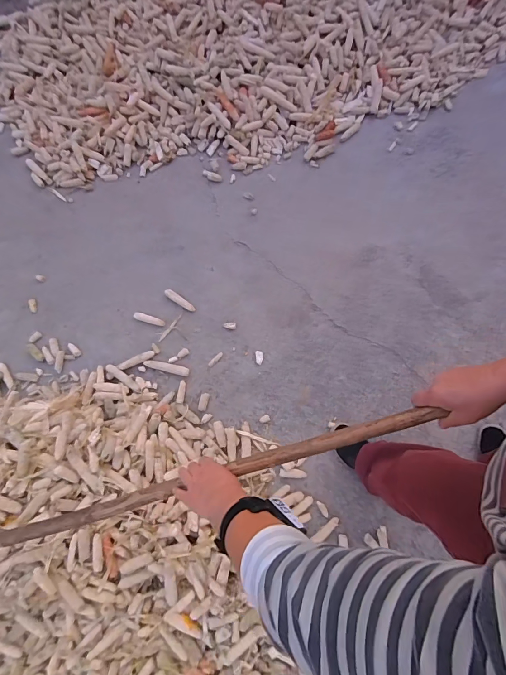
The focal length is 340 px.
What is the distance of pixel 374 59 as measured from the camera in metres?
1.294

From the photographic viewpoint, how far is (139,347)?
120.7 centimetres

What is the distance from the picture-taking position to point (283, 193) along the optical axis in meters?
1.278

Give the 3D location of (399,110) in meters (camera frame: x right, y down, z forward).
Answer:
(0.545, -0.845, 1.283)

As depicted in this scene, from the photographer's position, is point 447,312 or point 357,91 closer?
point 447,312

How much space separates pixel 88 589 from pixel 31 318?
872 millimetres

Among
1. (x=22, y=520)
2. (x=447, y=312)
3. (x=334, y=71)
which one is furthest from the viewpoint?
(x=334, y=71)

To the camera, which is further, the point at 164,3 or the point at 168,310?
the point at 164,3

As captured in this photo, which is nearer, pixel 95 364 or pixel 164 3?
pixel 95 364

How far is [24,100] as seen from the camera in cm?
132.5

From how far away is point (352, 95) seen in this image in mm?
1306

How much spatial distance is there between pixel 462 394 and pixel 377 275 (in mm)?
832

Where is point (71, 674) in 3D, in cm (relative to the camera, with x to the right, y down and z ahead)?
(-49.3, 91.6, 93.9)

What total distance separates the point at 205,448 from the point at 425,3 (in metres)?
1.782

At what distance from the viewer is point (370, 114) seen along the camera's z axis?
1294mm

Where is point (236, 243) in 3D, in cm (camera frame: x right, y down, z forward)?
(-6.0, -34.2, 126.2)

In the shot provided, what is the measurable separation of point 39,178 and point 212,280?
0.774 metres

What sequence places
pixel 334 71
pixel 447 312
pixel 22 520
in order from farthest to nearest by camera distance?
1. pixel 334 71
2. pixel 447 312
3. pixel 22 520

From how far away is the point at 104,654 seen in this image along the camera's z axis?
3.094 feet

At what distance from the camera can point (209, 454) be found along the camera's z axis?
109.1 centimetres

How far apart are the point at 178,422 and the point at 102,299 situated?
1.684ft

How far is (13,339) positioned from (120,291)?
1.344 feet

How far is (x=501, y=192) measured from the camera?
121.7 centimetres
